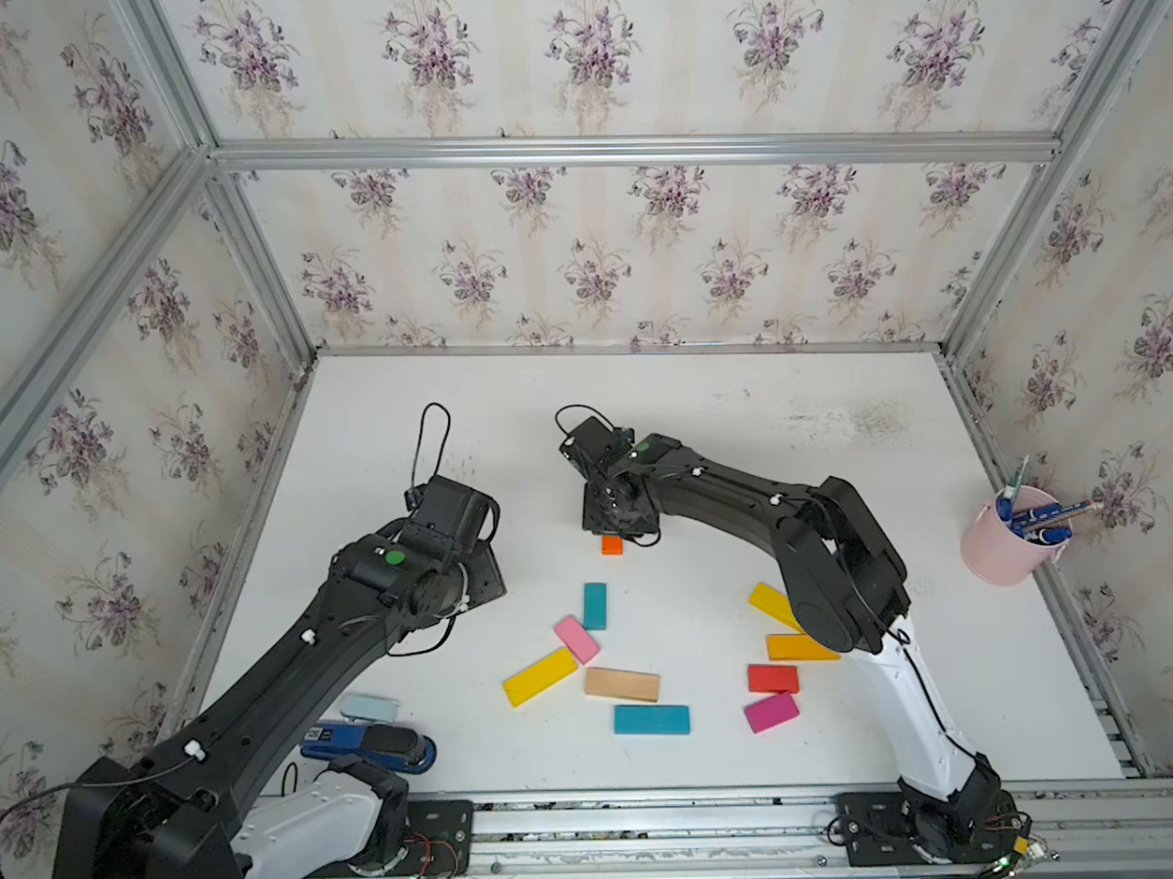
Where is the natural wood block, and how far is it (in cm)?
(610, 684), 85.6 cm
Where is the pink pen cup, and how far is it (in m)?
(992, 553), 0.893 m
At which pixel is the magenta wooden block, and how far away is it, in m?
(771, 710), 0.835 m
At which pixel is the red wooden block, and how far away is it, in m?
(782, 677), 0.855 m
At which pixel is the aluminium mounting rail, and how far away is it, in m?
(422, 835), 0.737 m
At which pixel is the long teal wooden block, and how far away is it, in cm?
(627, 719), 82.4 cm
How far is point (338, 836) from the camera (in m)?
0.585
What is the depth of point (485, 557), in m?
0.743
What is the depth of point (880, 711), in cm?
63.3
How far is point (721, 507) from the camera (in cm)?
64.2
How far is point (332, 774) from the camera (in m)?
0.645
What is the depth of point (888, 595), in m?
0.599
